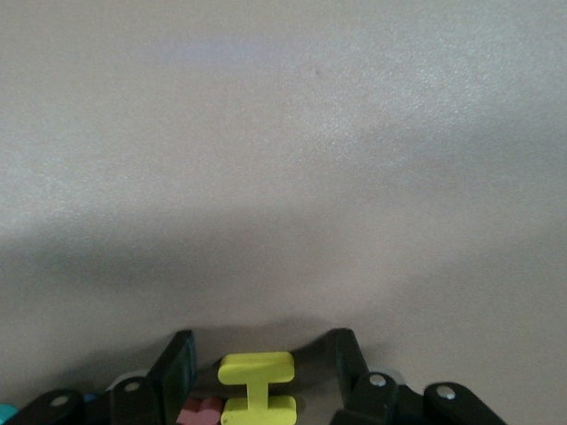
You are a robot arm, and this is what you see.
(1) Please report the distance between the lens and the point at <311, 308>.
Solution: 15.1 centimeters.
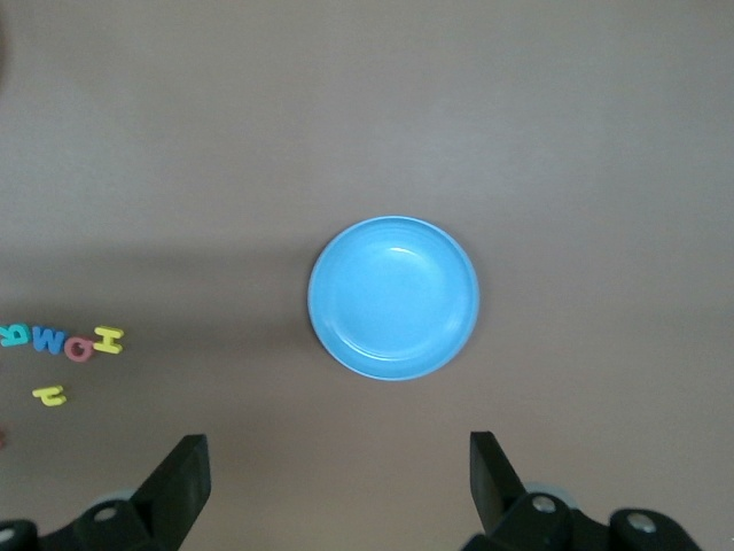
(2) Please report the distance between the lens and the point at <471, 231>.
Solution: 53.0 centimeters.
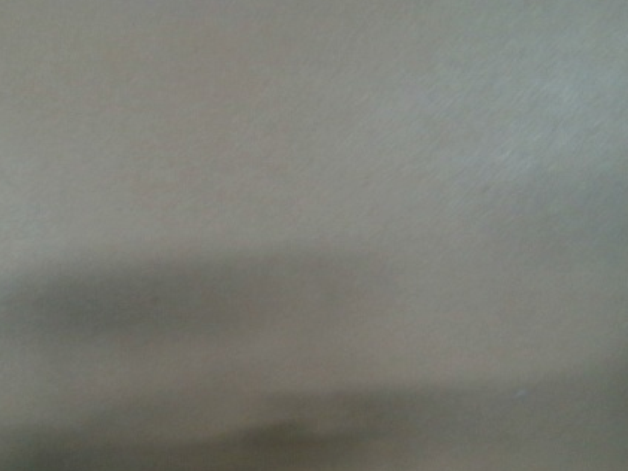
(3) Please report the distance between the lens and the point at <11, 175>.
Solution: 21.5 centimeters.
